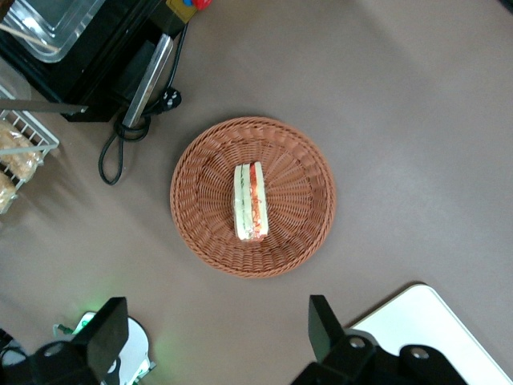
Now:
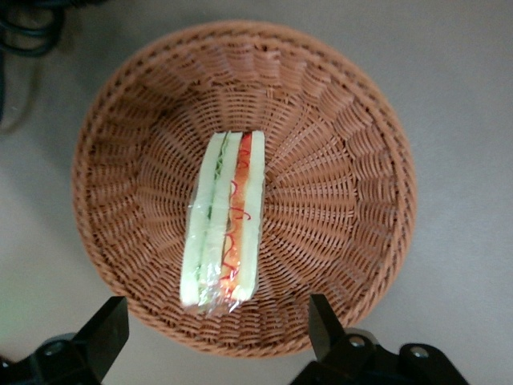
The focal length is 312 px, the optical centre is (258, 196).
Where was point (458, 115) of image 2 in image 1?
[350, 139]
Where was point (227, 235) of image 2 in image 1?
[252, 210]
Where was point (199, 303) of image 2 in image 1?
[247, 238]
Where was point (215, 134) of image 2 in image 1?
[236, 166]
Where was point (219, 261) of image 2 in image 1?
[251, 221]
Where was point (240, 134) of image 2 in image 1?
[248, 164]
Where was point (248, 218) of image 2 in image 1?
[260, 202]
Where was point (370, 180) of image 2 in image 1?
[314, 177]
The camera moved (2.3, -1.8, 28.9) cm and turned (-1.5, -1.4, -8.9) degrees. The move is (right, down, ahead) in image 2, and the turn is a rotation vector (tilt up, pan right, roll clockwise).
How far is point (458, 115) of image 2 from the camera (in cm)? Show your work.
In image 1: (350, 139)
Lens distortion: small
Corrected for the turn = (350, 139) rotated by (1.5, 1.4, 8.9) degrees = (367, 146)
Parallax in x = 367 - 458 = -91 px
Pixels from centre = 367 - 258 = 109 px
Depth = (focal length × move right - pixels from centre × move ahead) / parallax = (312 × 2.3 - 109 × 28.9) / (-91) = (717.6 - 3150.1) / (-91) = -2432.5 / (-91) = 26.7 cm
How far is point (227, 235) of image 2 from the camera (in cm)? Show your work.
In image 1: (252, 210)
Lens distortion: small
Corrected for the turn = (252, 210) rotated by (1.5, 1.4, 8.9) degrees = (258, 201)
Parallax in y = 201 - 235 = -34 px
Pixels from centre = 201 - 196 = 5 px
Depth = (focal length × move down - pixels from centre × move ahead) / parallax = (312 × (-1.8) - 5 × 28.9) / (-34) = (-561.6 - 144.5) / (-34) = -706.1 / (-34) = 20.8 cm
